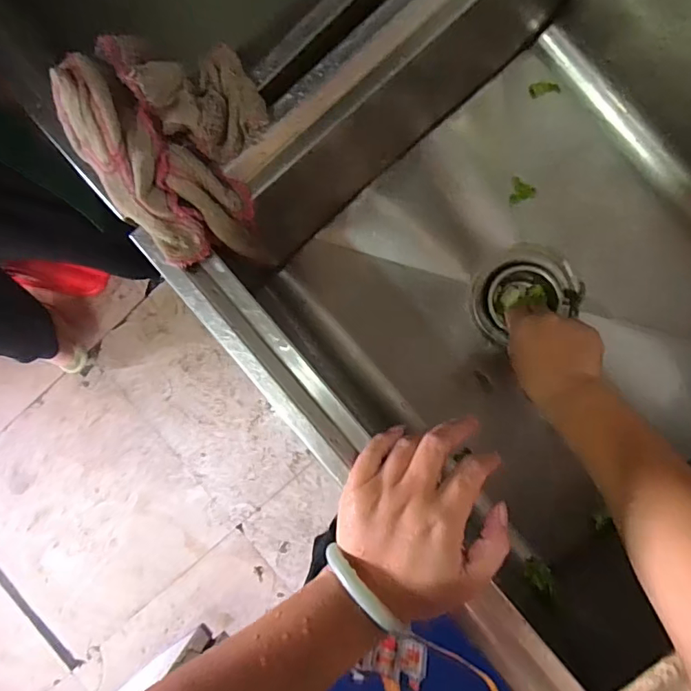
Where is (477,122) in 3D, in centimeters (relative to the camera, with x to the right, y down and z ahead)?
(15.8, -26.8, 59.4)

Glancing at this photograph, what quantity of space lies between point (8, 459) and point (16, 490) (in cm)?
9.3

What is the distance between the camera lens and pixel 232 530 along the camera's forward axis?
4.127ft

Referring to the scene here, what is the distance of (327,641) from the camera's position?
0.32m

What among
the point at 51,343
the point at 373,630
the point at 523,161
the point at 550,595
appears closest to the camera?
the point at 373,630

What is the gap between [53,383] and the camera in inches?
52.67

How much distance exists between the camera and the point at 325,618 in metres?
0.32

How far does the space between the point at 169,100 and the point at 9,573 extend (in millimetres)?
1446

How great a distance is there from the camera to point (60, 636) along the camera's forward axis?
127.5 centimetres

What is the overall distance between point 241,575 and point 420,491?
42.45 inches

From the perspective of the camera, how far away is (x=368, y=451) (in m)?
0.35

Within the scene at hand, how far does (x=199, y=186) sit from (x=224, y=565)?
3.736ft

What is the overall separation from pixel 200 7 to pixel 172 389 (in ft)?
2.71

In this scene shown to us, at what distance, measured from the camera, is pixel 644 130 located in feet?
1.70

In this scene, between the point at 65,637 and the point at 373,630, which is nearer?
the point at 373,630

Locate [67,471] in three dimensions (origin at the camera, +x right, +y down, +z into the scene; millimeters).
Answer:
(-732, 332, 1301)

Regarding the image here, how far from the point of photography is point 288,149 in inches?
14.70

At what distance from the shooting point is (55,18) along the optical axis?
26.13 inches

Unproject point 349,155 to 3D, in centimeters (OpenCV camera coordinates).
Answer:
(0.4, -22.2, 57.6)

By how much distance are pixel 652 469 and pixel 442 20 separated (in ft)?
1.18

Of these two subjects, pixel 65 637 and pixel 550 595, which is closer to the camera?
pixel 550 595

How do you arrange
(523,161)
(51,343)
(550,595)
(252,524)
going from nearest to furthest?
1. (550,595)
2. (523,161)
3. (51,343)
4. (252,524)

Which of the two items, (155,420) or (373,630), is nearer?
(373,630)
